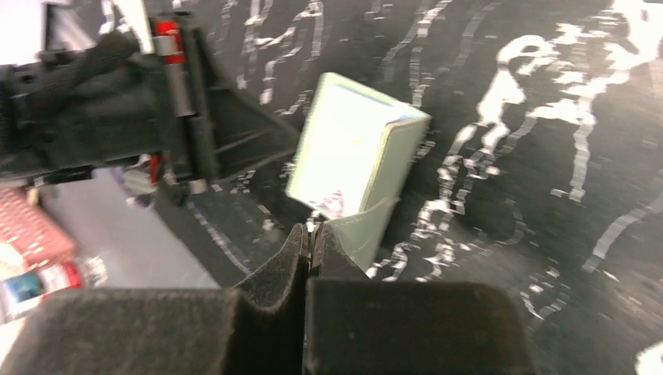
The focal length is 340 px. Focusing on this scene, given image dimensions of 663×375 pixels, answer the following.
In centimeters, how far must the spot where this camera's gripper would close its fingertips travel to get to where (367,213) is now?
7.0

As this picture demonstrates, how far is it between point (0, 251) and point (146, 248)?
30.2cm

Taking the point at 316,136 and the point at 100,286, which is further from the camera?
the point at 100,286

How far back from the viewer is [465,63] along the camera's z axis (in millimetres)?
200

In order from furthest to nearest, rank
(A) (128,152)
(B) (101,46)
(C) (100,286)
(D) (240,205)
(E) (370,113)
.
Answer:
1. (C) (100,286)
2. (D) (240,205)
3. (E) (370,113)
4. (A) (128,152)
5. (B) (101,46)

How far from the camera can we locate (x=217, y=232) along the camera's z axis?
1.198ft

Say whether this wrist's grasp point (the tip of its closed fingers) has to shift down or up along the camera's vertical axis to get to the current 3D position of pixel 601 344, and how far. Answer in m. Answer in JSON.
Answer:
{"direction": "down", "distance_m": 0.066}

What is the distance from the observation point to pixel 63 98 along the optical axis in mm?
165

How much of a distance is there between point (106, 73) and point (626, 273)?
0.938 ft

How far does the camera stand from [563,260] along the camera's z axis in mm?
187

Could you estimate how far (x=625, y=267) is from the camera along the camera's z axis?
0.564 feet

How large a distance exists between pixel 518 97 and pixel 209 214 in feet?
1.02

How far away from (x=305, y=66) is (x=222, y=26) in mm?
107

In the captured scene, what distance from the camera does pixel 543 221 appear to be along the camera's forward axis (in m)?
0.19

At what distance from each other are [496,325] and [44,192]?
882mm

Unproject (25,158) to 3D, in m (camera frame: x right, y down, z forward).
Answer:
(-0.153, -0.016, 0.167)

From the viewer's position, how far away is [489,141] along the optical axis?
199 millimetres

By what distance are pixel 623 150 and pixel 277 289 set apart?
0.18m

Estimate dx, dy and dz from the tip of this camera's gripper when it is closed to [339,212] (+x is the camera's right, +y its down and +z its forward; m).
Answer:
(0.014, -0.001, 0.105)

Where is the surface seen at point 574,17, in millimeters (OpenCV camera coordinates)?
(121, -87, 168)

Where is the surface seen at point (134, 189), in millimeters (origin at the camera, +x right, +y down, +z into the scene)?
(-268, -2, 456)

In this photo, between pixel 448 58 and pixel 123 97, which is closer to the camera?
pixel 123 97

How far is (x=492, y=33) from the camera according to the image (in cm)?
18.9

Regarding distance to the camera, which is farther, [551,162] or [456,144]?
[456,144]

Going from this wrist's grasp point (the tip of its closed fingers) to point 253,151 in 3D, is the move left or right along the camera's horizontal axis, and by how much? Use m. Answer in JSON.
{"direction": "left", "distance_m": 0.048}

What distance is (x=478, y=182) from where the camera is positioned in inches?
8.12

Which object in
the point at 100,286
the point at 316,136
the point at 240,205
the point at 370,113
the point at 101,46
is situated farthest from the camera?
the point at 100,286
